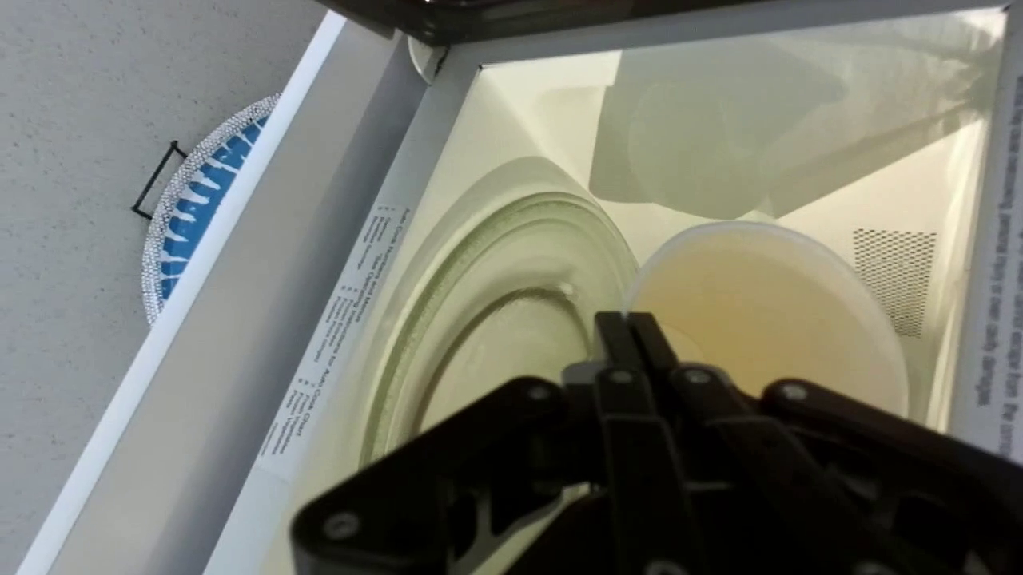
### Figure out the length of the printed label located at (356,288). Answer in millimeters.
122 mm

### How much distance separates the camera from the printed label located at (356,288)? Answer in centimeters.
25.3 cm

